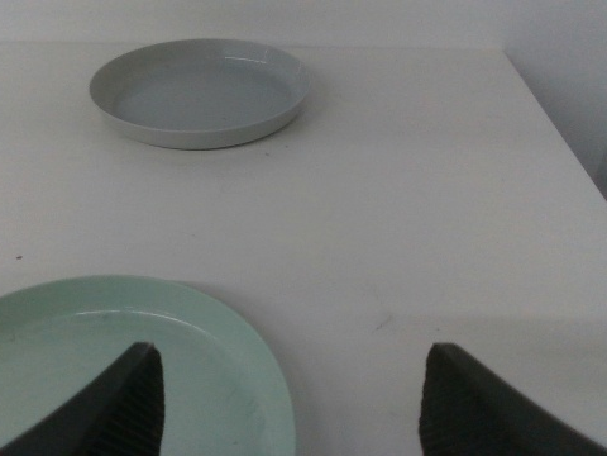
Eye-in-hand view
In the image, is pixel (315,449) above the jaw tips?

no

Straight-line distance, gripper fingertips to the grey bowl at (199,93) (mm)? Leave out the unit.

432

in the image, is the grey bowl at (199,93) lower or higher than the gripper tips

higher

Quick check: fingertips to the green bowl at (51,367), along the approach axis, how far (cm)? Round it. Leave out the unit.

13

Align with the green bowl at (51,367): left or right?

left

